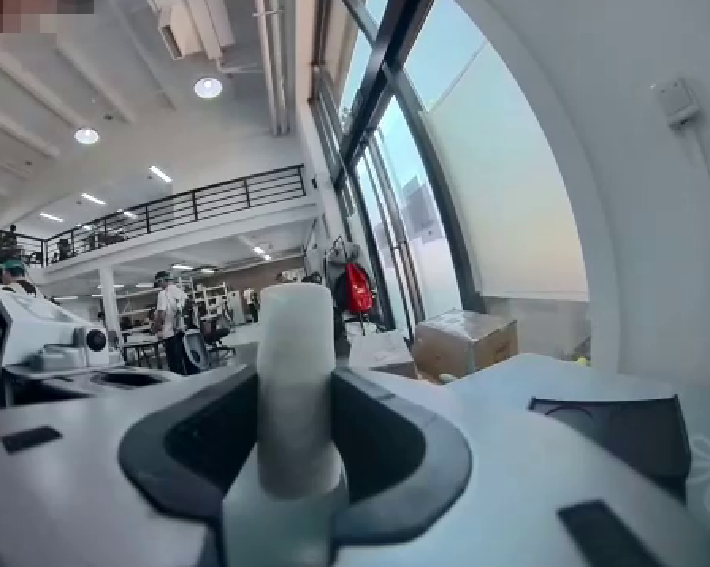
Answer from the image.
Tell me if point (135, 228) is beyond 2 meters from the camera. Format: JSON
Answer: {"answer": true}
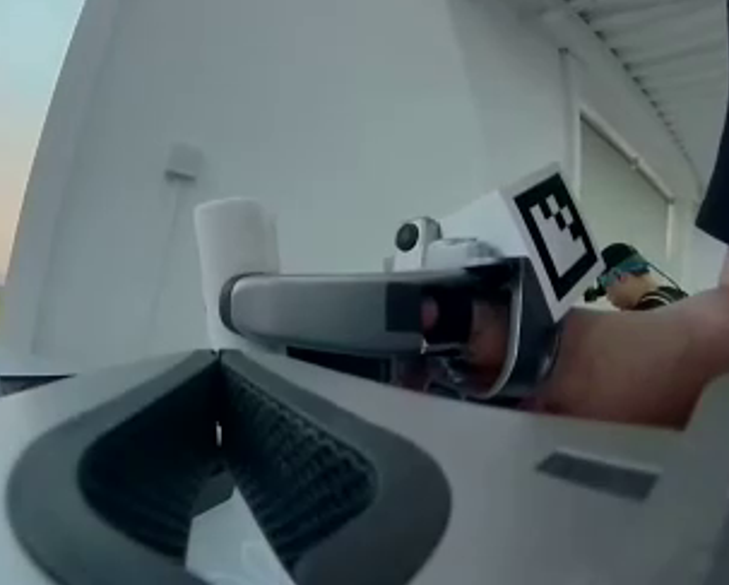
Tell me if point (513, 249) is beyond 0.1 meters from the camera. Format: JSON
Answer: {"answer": true}
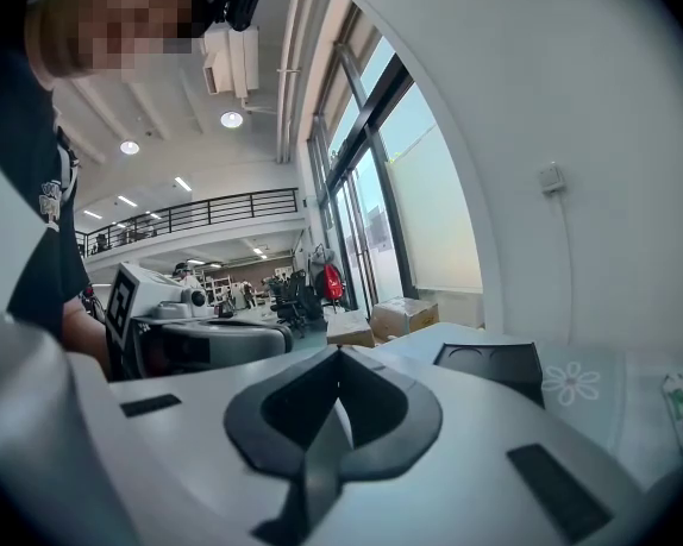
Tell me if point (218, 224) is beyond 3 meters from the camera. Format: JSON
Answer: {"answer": true}
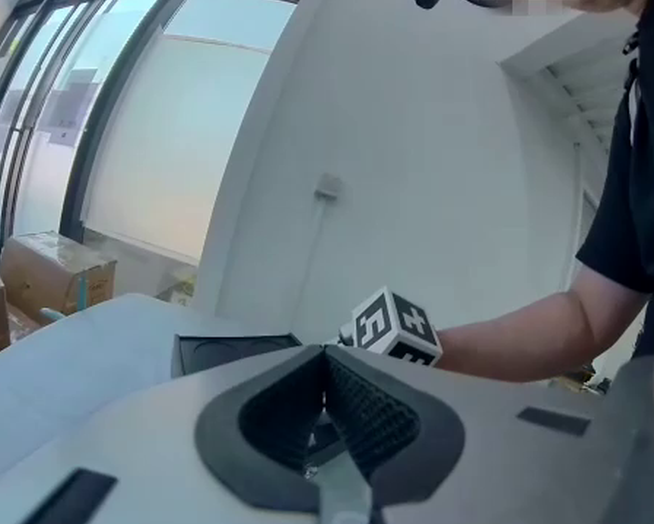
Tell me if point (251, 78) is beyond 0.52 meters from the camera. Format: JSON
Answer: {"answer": true}
